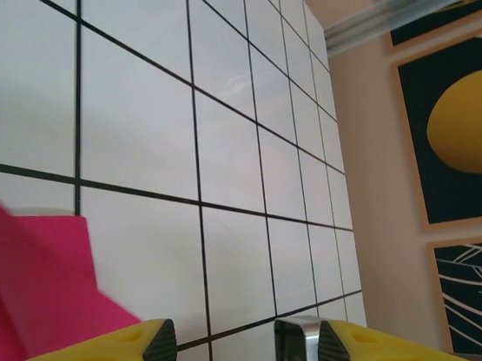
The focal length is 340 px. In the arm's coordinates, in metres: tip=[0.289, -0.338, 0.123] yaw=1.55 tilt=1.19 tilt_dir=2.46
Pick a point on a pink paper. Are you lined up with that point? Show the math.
Pink paper: at (36, 284)
Going straight down, the gripper lands at: (34, 334)
Offset right in the image ≈ -0.003 m
Offset up in the image ≈ 0.022 m
Image right, in the arm's axes = (cos(yaw), sin(yaw)) = (cos(1.55), sin(1.55)) = (0.021, 1.000)
Image up, in the arm's axes = (-sin(yaw), cos(yaw)) = (-1.000, 0.021)
Move = offset right · image right + offset up · image up = -0.003 · (0.021, 1.000) + 0.022 · (-1.000, 0.021) = (-0.022, -0.003) m
Goal = tip + move = (0.289, -0.338) + (-0.022, -0.003) = (0.267, -0.341) m
Distance to move = √((-0.022)² + (-0.003)²) = 0.022 m
Lined up (within 0.02 m)? 0.022 ≥ 0.02, so no
